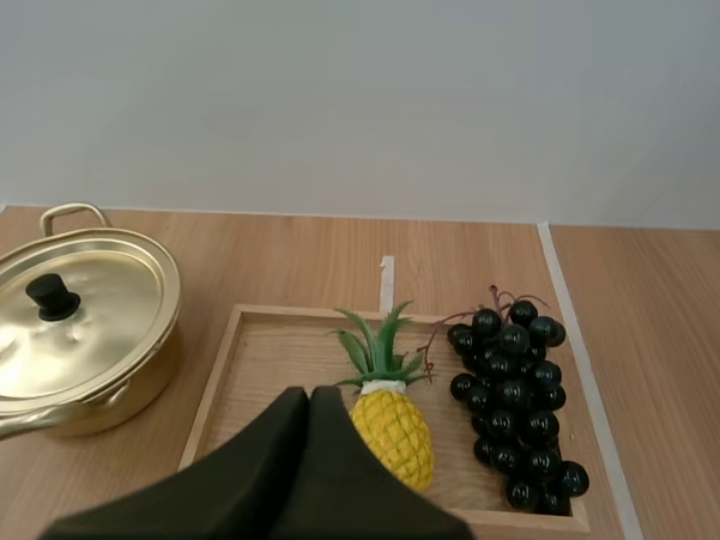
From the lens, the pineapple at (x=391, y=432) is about 10.7 inches away.
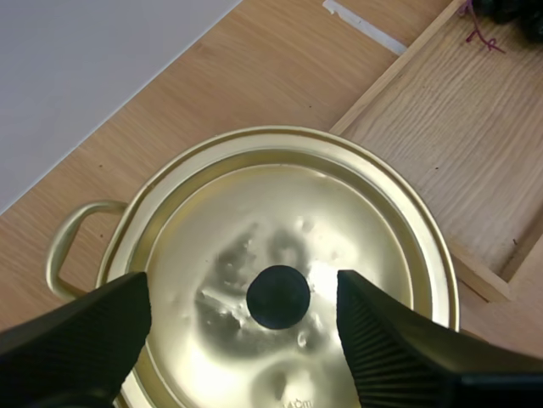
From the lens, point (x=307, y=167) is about 6.9 inches away.
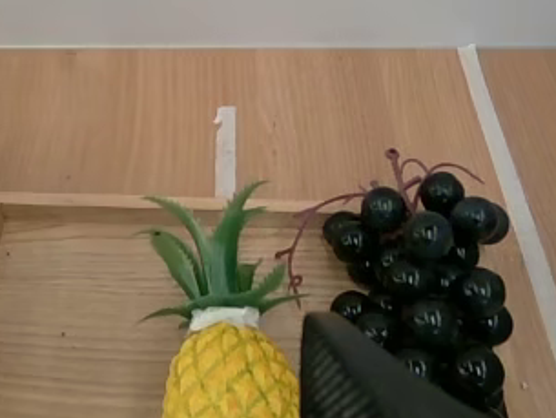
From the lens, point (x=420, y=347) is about 12.1 inches away.
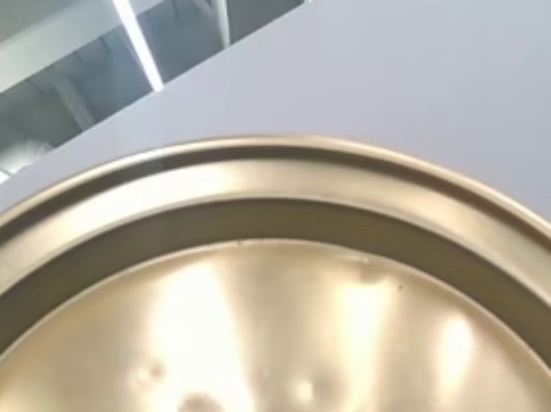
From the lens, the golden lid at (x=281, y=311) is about 5.8 inches away.
